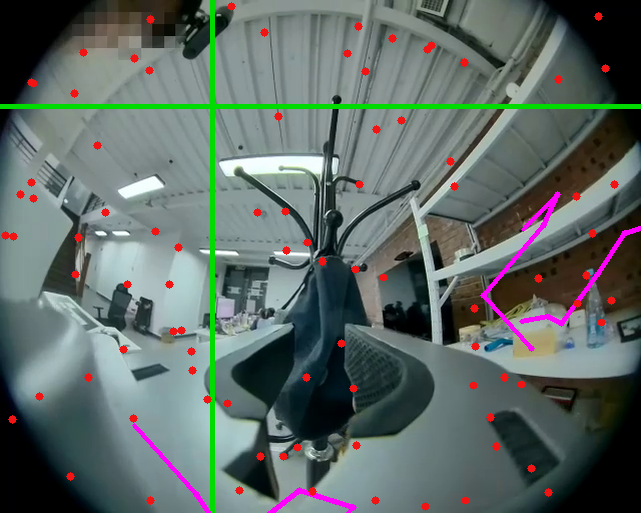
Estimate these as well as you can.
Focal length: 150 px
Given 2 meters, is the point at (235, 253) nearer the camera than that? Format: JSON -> {"answer": false}
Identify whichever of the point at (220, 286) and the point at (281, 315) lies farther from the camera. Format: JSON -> {"answer": "point at (220, 286)"}
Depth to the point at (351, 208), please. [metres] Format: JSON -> {"answer_m": 2.48}
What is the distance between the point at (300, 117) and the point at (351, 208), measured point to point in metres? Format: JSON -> {"answer_m": 1.61}
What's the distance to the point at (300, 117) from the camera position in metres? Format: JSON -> {"answer_m": 1.14}
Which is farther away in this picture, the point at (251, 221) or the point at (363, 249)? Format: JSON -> {"answer": "point at (363, 249)"}
